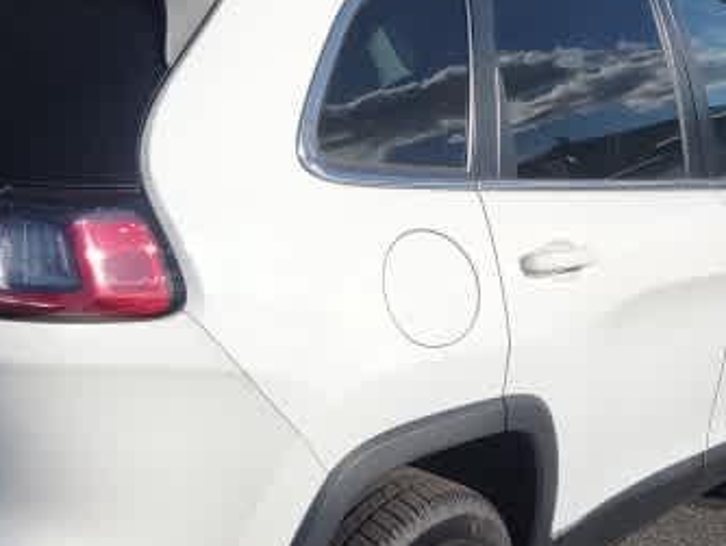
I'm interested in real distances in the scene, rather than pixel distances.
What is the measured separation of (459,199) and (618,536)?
1.16 meters

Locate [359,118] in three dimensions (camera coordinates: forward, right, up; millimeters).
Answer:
(2416, -9, 272)

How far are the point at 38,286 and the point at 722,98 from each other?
235cm

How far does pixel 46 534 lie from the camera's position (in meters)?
1.89

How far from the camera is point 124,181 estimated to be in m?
1.99

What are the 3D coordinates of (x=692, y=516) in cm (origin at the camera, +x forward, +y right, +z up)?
(474, 113, -84)

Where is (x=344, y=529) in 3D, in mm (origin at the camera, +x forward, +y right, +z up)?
(2329, -33, -449)

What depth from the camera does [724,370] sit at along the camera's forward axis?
361cm

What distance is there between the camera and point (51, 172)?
1.96m

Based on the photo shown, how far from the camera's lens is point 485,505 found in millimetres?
2615

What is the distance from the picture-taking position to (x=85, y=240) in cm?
193

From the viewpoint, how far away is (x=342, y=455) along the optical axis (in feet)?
7.27

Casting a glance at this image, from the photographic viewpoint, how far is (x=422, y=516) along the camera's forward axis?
7.92ft

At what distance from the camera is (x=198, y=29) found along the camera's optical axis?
2.16 m
